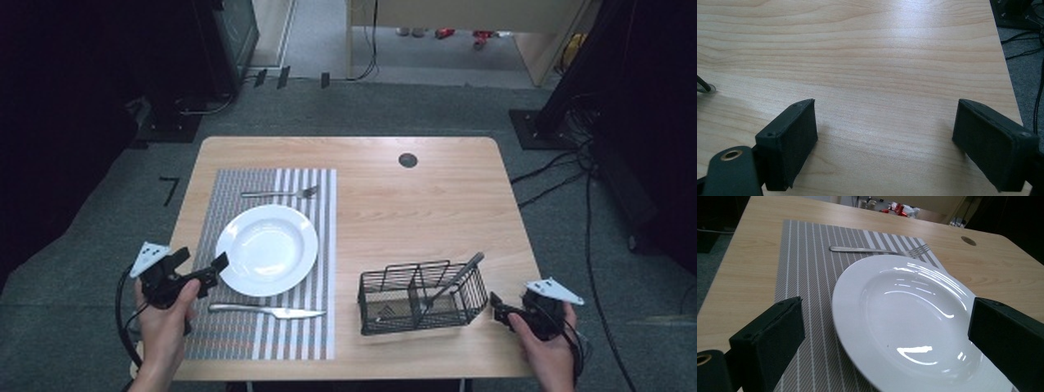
Farther one, the plate located at [914, 318] or the spot at [912, 228]?

Seen from the camera, of the plate located at [914, 318] and the spot at [912, 228] the further one is the spot at [912, 228].

Compute the norm of the vector from the plate located at [914, 318] to the fork located at [877, 249]. Use mm.

A string stretched from the plate located at [914, 318] to the fork located at [877, 249] would measure 160 mm.

Let me check the distance from the spot at [912, 228] to the spot at [990, 242]. Use mm.

distance from the spot at [912, 228] to the spot at [990, 242] is roughly 294 mm

Tell me how far into the scene the spot at [981, 223] sits, measured from the camera. Use mm.

The distance from the camera to the spot at [981, 223] comes out to 1438 mm.

